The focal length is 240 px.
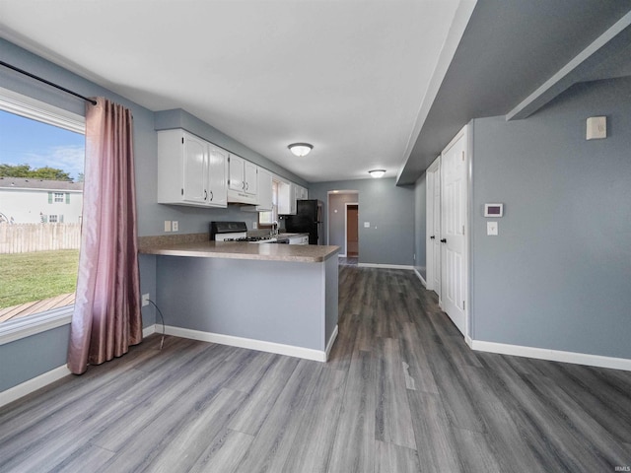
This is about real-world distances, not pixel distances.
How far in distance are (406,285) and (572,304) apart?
102 inches

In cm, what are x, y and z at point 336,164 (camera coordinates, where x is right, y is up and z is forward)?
(40, 138, 455)

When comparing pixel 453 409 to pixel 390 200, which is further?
pixel 390 200

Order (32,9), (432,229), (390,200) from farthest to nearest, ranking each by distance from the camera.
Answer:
(390,200)
(432,229)
(32,9)

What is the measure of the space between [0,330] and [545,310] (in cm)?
403

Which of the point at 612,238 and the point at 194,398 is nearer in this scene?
the point at 194,398

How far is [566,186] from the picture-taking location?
2.01 metres

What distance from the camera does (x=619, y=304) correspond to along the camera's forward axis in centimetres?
190

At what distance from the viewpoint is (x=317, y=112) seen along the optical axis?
8.14 ft

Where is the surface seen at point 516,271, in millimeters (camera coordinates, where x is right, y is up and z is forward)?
(1783, -311, 2125)

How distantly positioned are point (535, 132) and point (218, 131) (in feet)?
10.7

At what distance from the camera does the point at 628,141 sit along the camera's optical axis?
73.3 inches

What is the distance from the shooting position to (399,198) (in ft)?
19.5

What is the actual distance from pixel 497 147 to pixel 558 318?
157 cm

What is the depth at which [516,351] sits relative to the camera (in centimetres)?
212

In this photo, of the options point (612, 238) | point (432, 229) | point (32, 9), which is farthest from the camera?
point (432, 229)

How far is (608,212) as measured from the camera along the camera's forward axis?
1.92 meters

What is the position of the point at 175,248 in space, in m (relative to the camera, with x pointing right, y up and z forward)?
(-1.29, -0.11, 2.19)

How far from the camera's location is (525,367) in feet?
6.39

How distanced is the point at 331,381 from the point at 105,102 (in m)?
2.84

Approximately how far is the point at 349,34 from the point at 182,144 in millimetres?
1886

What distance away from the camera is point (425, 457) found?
119 cm

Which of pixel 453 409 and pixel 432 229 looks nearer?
pixel 453 409
